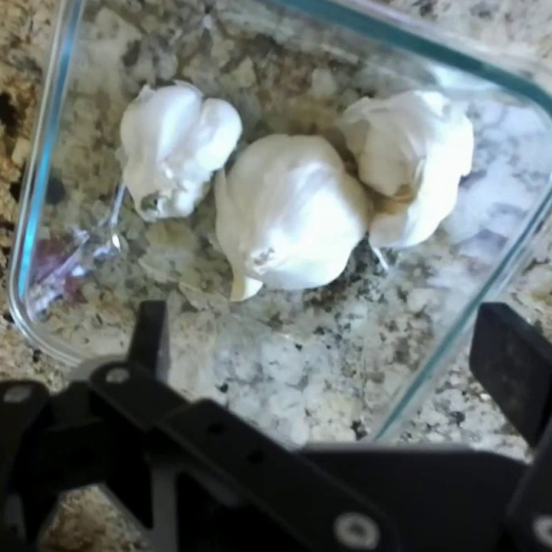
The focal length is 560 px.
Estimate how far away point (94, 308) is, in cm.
29.7
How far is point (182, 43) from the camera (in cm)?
22.7
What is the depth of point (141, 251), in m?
0.274
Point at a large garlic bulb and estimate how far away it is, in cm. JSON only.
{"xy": [291, 211], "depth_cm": 19.8}
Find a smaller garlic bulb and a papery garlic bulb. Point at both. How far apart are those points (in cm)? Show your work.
Smaller garlic bulb: at (176, 149), depth ≈ 21.8 cm
Papery garlic bulb: at (414, 164), depth ≈ 18.7 cm
Difference in the image plane ≈ 8.2 cm
Depth difference = 21.8 - 18.7 = 3.1 cm
Distance = sqrt(difference in the image plane^2 + depth difference^2) = sqrt(8.2^2 + 3.1^2) = 8.8 cm
